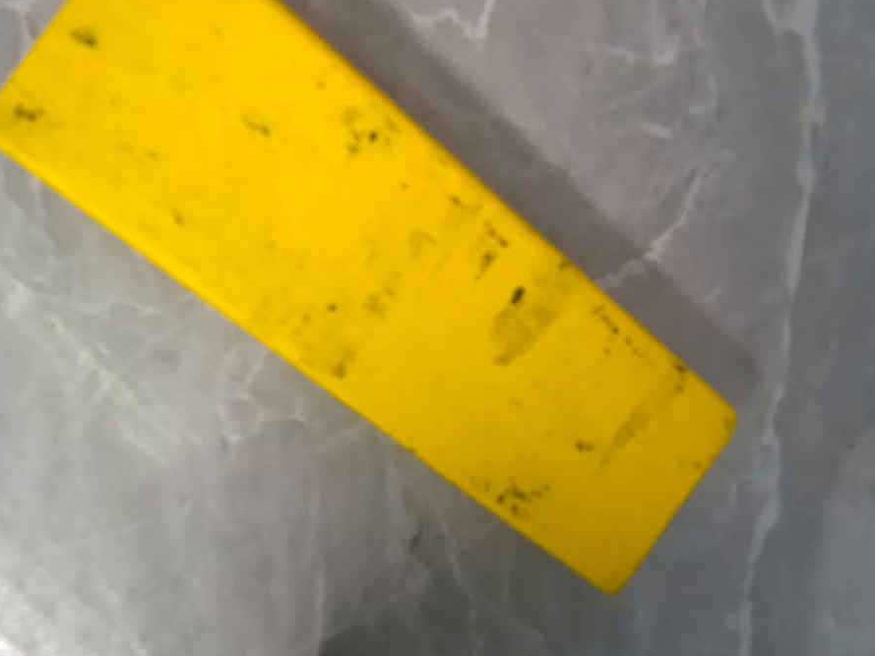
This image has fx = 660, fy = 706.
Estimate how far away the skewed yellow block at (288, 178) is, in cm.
7.4
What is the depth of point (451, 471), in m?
0.082
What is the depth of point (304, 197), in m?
0.074
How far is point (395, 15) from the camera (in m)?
0.087
